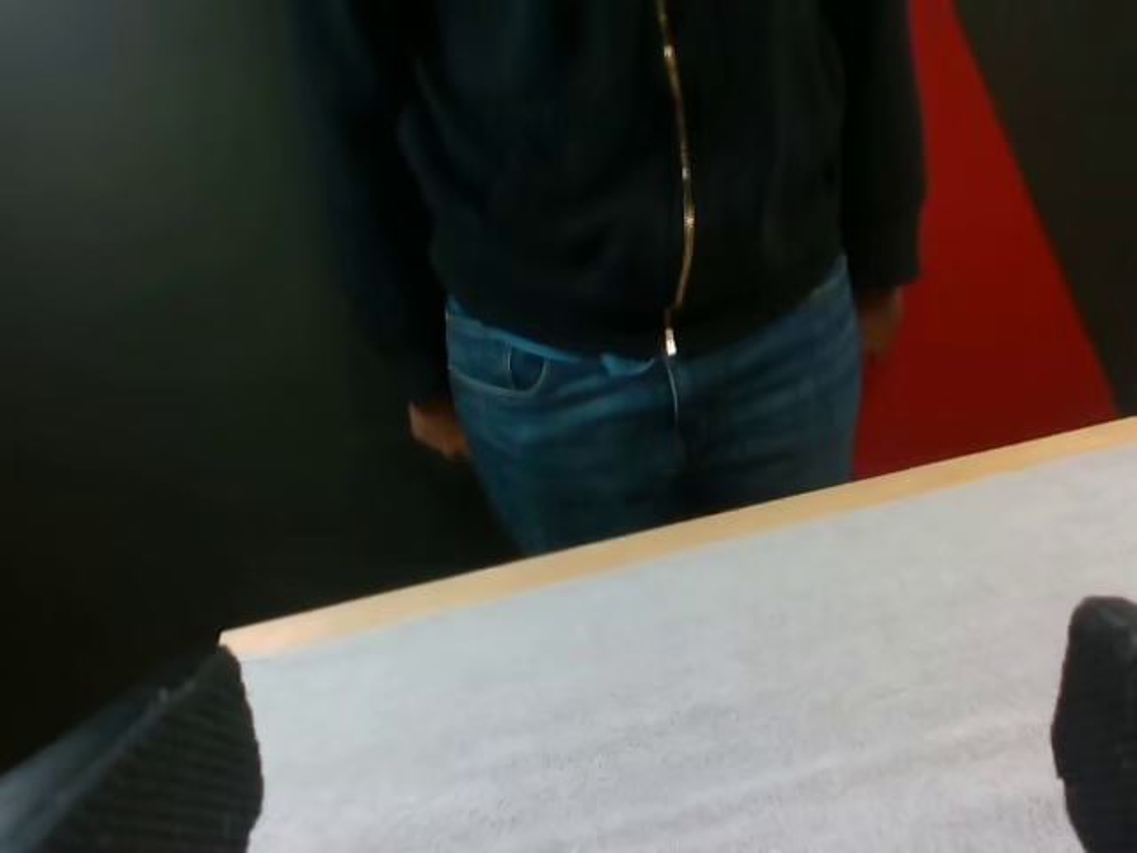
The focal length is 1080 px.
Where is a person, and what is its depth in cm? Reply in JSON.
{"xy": [658, 267], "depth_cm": 81.0}
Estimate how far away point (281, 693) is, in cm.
76.1
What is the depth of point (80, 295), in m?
1.074
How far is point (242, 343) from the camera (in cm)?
112.1
